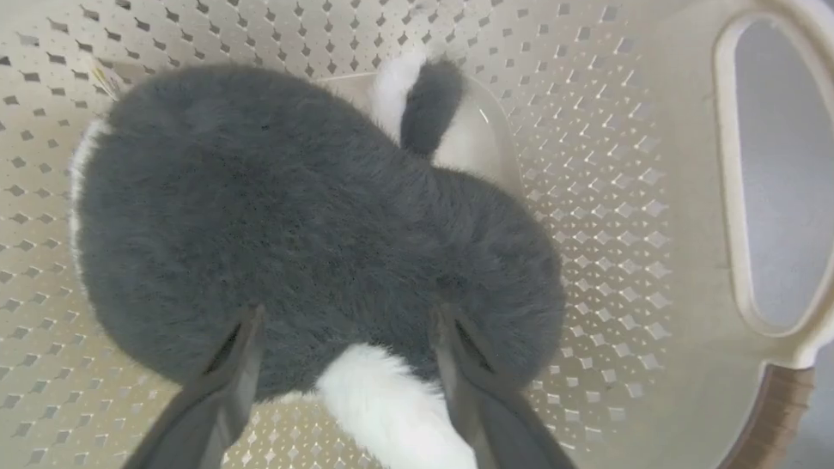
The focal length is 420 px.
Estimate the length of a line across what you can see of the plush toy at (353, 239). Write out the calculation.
Actual size ≈ 20.8 cm
Endpoints: (95, 121), (561, 334)
Size in pixels = √((561 − 95)² + (334 − 121)²) = 512 px
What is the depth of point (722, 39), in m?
0.126
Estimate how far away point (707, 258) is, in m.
0.147
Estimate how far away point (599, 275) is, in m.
0.199
